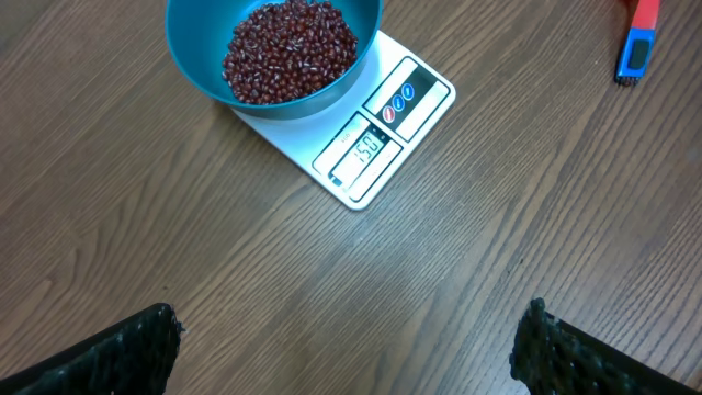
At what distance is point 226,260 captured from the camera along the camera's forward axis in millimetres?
334

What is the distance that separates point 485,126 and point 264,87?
0.207m

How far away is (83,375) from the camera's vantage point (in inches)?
2.51

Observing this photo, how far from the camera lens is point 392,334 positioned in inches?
12.22

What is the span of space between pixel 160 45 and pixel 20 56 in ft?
0.546

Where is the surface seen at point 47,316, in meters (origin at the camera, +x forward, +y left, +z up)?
(0.336, 0.291, -0.112)

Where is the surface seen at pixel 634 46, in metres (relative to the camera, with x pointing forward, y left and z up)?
(0.329, -0.264, 0.142)

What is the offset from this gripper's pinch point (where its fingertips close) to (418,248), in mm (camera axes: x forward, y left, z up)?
(228, -61, -11)

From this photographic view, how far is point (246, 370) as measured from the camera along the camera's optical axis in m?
0.313

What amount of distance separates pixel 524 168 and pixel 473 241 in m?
0.085

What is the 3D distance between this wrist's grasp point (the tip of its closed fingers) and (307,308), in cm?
23.7

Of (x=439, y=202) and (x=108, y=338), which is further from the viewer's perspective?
(x=439, y=202)

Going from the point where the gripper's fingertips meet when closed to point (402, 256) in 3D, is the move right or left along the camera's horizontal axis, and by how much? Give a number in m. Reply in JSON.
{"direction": "right", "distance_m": 0.046}

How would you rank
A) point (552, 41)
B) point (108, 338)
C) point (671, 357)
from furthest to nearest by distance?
point (552, 41) → point (671, 357) → point (108, 338)

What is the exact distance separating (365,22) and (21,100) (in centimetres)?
38.9

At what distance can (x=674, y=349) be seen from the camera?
0.958ft

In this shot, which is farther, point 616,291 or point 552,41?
point 552,41

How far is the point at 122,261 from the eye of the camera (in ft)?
1.121

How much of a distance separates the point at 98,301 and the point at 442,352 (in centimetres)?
32.3

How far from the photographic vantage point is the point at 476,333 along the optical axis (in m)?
0.305

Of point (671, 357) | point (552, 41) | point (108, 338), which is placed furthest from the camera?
point (552, 41)

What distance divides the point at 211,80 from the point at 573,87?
337 millimetres

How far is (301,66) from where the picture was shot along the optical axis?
0.301 meters

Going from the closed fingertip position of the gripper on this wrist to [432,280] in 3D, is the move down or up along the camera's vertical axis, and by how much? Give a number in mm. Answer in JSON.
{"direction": "down", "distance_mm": 39}

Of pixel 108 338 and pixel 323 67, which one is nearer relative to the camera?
pixel 108 338

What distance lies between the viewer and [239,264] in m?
0.332

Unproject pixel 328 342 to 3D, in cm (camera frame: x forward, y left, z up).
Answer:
(31.3, 2.1, -12.7)
